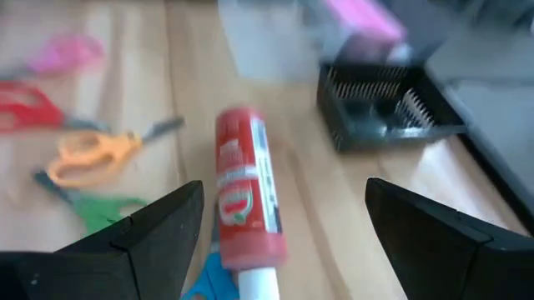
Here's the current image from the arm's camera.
- left or right of the jaws: the blue-handled scissors seen at (214,286)
Tell me briefly.
- From what I can see, left.
- For alignment with the pink bottle seen at (253,241), is a left correction of the hand required? Yes or no?
- yes
- How far does the camera sit from the pink bottle seen at (253,241)? Tell me briefly.
- It's 19.0 cm away.
